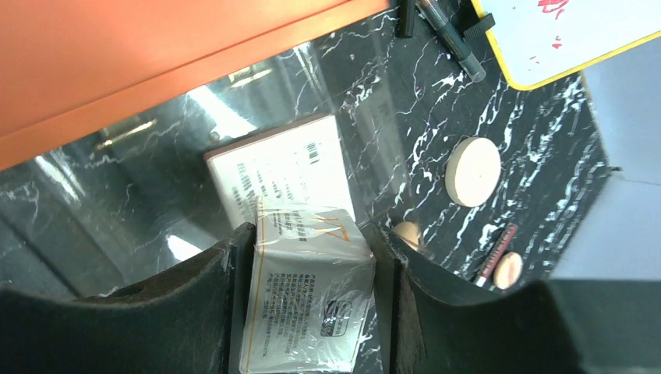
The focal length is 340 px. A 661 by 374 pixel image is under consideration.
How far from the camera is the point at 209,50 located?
116mm

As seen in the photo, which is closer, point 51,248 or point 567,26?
point 51,248

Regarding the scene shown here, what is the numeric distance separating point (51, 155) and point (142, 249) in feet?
0.286

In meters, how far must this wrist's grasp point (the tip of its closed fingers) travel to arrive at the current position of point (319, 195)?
0.067

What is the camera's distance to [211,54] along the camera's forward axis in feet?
0.383

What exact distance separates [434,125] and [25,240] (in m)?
0.372

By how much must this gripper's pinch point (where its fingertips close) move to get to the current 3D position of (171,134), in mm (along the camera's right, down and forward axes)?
(-110, -59, 99)

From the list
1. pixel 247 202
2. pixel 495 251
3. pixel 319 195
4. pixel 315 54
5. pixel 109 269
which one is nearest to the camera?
pixel 247 202

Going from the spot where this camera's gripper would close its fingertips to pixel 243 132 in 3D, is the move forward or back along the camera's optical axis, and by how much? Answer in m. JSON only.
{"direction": "forward", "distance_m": 0.126}

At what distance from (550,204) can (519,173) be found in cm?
12.2

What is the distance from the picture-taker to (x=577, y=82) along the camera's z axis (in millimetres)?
517

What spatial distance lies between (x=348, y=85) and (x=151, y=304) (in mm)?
284

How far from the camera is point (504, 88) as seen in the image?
43.0 centimetres

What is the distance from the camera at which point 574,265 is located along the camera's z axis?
2.134 ft

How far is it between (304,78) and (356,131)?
0.241ft

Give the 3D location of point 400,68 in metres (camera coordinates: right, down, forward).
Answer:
(0.070, -0.123, 0.340)

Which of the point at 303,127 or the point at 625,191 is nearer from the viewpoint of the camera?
the point at 303,127

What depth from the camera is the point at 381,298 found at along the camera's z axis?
118 mm

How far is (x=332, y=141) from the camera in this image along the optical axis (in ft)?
0.690

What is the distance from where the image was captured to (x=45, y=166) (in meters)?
0.216

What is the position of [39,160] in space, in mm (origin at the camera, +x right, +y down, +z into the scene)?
(-186, -19, 213)

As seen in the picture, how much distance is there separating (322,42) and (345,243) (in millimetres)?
220

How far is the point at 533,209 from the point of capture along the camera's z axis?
53.2cm

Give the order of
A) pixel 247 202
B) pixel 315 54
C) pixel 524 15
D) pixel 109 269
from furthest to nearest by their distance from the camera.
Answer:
pixel 524 15, pixel 315 54, pixel 109 269, pixel 247 202

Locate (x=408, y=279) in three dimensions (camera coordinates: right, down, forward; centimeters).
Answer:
(1.9, 2.2, 8.4)

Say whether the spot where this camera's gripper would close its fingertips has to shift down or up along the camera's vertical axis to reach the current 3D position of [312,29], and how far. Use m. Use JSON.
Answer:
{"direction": "up", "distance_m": 0.081}

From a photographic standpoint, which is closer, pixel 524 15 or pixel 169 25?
pixel 169 25
